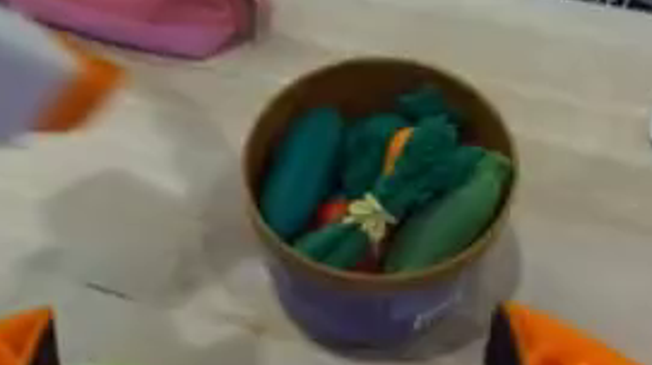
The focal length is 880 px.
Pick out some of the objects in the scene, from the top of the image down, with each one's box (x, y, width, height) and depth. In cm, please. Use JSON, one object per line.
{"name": "round cardboard bowl", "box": [243, 58, 277, 290], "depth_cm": 44.1}
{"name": "green toy vegetable", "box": [260, 108, 84, 132], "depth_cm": 46.5}
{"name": "green toy vegetable", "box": [342, 113, 69, 86], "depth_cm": 48.0}
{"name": "green toy vegetable", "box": [296, 118, 185, 151], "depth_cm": 45.1}
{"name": "green toy vegetable", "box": [385, 151, 127, 123], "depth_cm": 43.4}

